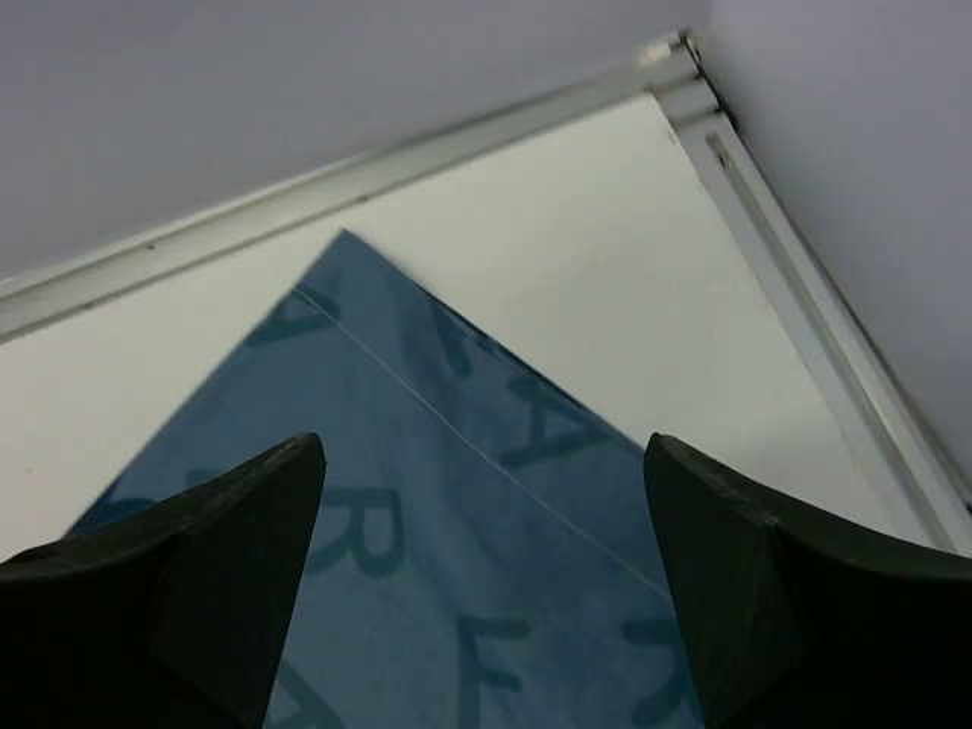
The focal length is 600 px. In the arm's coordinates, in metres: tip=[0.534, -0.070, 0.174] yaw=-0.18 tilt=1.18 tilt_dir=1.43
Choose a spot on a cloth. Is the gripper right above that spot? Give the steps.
Cloth: pixel (456, 530)
Where the gripper would land: (523, 506)
Error right in the image ≈ -0.034 m
Error up in the image ≈ -0.012 m
Image right, in the arm's axes = (cos(yaw), sin(yaw)) = (cos(-0.18), sin(-0.18)) = (0.984, -0.179)
Image up, in the arm's axes = (-sin(yaw), cos(yaw)) = (0.179, 0.984)
Move = error right × image right + error up × image up = -0.034 × (0.984, -0.179) + (-0.012) × (0.179, 0.984) = (-0.036, -0.006) m
Goal = tip + move = (0.534, -0.070) + (-0.036, -0.006) = (0.498, -0.076) m
Length of the move = √((-0.036)² + (-0.006)²) = 0.036 m
Lined up (within 0.02 m)? 0.036 ≥ 0.02, so no
